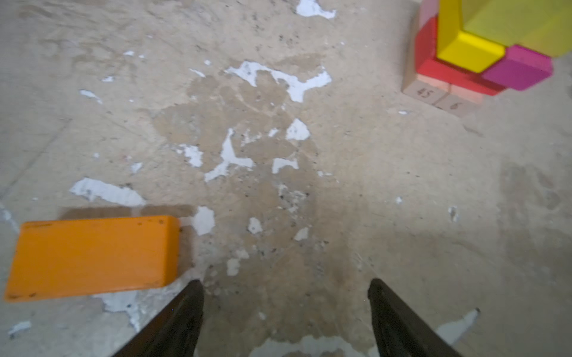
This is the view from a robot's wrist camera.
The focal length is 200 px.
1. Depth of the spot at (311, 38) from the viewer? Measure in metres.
0.146
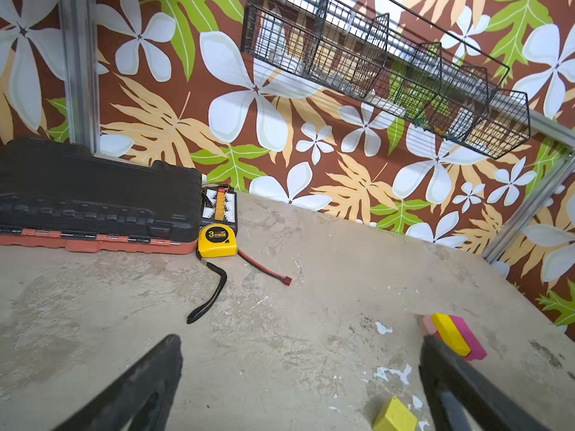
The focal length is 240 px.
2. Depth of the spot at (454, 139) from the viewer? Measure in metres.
0.477
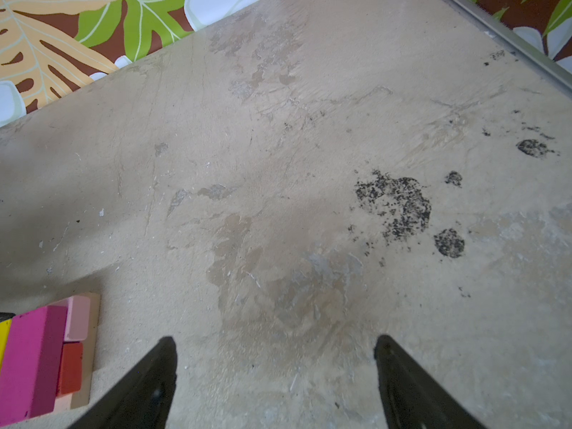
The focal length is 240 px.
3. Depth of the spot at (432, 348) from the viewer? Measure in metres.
0.151
